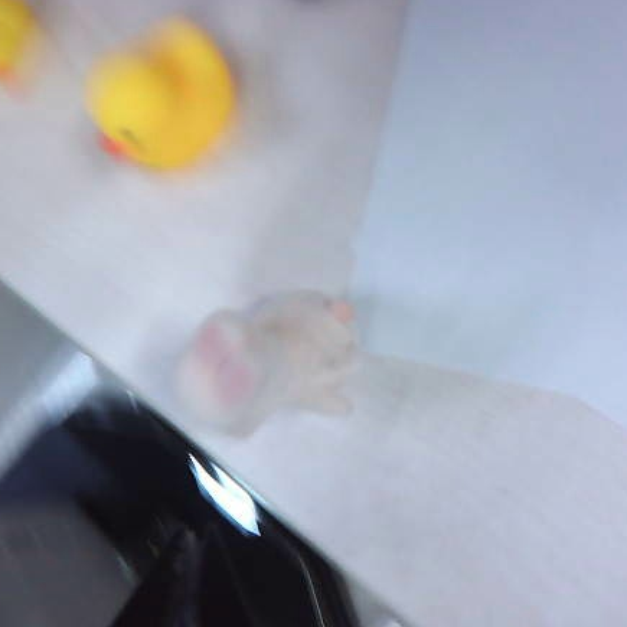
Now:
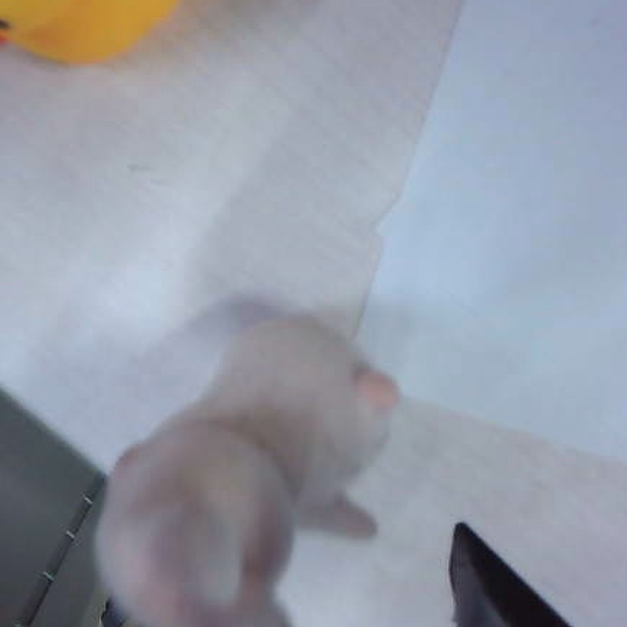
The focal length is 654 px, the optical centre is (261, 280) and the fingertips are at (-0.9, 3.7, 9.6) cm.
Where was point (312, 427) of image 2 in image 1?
[299, 326]
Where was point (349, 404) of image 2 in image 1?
[323, 318]
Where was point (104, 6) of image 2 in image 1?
[181, 126]
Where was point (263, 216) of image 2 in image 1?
[277, 248]
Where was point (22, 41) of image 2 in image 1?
[137, 150]
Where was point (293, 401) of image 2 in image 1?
[289, 315]
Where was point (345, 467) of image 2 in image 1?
[324, 359]
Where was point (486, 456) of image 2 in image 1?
[439, 388]
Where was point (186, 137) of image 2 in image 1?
[232, 208]
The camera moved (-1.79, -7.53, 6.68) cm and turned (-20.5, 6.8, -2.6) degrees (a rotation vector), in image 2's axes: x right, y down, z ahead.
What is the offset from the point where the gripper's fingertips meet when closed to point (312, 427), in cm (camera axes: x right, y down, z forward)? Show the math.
Match in image 1: (299, 326)
Lens distortion: small
Corrected for the turn = (299, 326) rotated by (20.5, -6.8, 2.6) degrees = (224, 86)
Parallax in y = 86 − 427 = -341 px
Pixels from centre = 86 − 280 = -194 px
Depth = (focal length × move down − pixels from centre × move ahead) / parallax = (654 × (-7.53) − (-194) × 6.68) / (-341) = (-4924.62 − (-1295.92)) / (-341) = -3628.7 / (-341) = 10.6 cm
Right of the camera = (x − centre x) × depth / focal length = (312 − 261) × 10.6 / 654 = 0.8 cm
Down from the camera = (y − centre y) × depth / focal length = (427 − 280) × 10.6 / 654 = 2.4 cm
Offset = (right, down, depth) − fingertips = (0.8, 2.4, 10.6) − (-0.9, 3.7, 9.6) = (1.7, -1.3, 1.0) cm
If I closed now, would that point be between the fingertips? no
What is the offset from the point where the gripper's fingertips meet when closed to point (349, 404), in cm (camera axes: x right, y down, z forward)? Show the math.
Match in image 1: (323, 318)
Lens distortion: small
Corrected for the turn = (323, 318) rotated by (20.5, -6.8, 2.6) degrees = (249, 79)
Parallax in y = 79 − 404 = -325 px
Pixels from centre = 79 − 280 = -201 px
Depth = (focal length × move down − pixels from centre × move ahead) / parallax = (654 × (-7.53) − (-201) × 6.68) / (-325) = (-4924.62 − (-1342.68)) / (-325) = -3581.94 / (-325) = 11.0 cm
Right of the camera = (x − centre x) × depth / focal length = (349 − 261) × 11.0 / 654 = 1.5 cm
Down from the camera = (y − centre y) × depth / focal length = (404 − 280) × 11.0 / 654 = 2.1 cm
Offset = (right, down, depth) − fingertips = (1.5, 2.1, 11.0) − (-0.9, 3.7, 9.6) = (2.4, -1.6, 1.4) cm
If I closed now, would that point be between the fingertips? no
